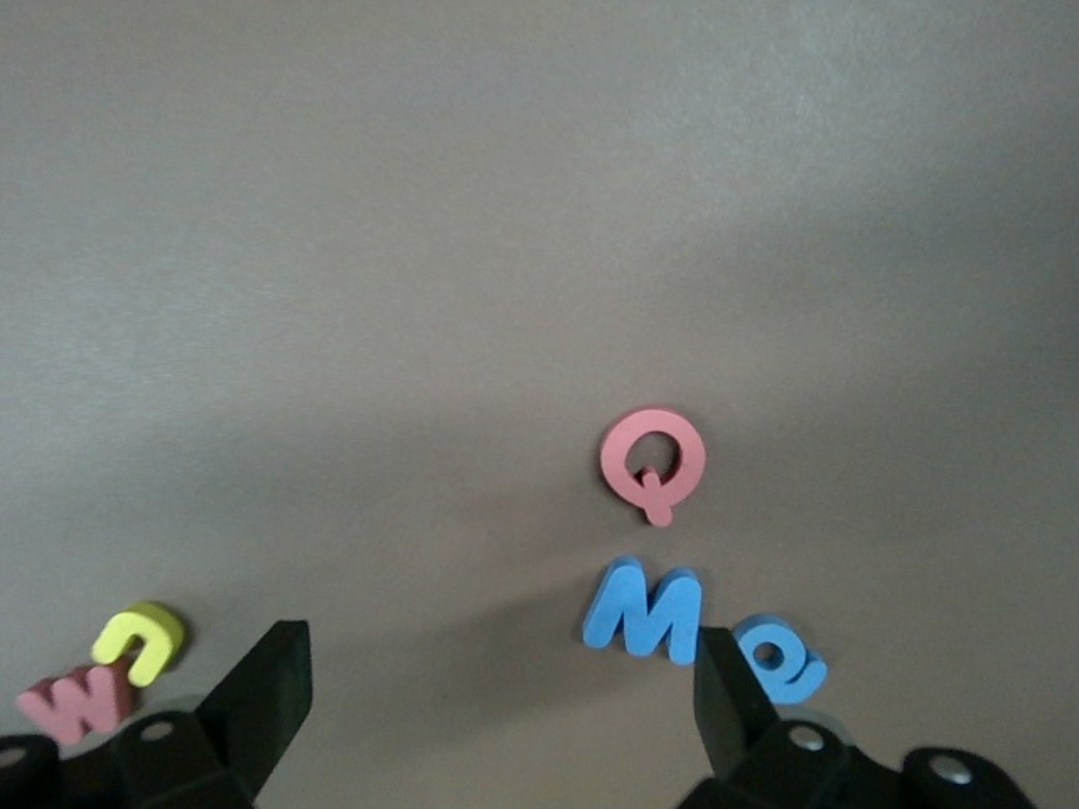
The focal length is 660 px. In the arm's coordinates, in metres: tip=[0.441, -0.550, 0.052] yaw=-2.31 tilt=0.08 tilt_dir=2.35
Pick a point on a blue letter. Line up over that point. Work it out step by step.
Blue letter: pixel (619, 602)
Going straight down, the gripper lands at: (515, 568)
Gap right in the image ≈ 0.035 m
Gap up in the image ≈ -0.009 m
Image right, in the arm's axes = (cos(yaw), sin(yaw)) = (cos(-2.31), sin(-2.31)) = (-0.674, -0.739)
Image up, in the arm's axes = (-sin(yaw), cos(yaw)) = (0.739, -0.674)
Move = gap right * image right + gap up * image up = 0.035 * (-0.674, -0.739) + (-0.009) * (0.739, -0.674) = (-0.030, -0.020) m
New position = tip + move = (0.441, -0.550) + (-0.030, -0.020) = (0.411, -0.570) m
Length of the move = sqrt((-0.030)^2 + (-0.020)^2) = 0.036 m
Already lined up (within 0.02 m)? 0.036 >= 0.02, so no
